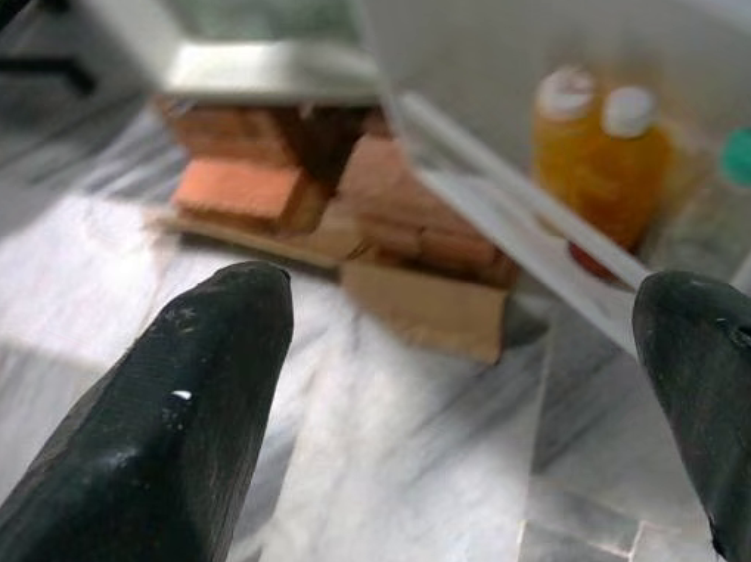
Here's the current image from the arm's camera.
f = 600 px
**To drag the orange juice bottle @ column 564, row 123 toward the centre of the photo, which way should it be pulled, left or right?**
Left.

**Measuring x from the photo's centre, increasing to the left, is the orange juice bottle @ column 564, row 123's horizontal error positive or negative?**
Negative.

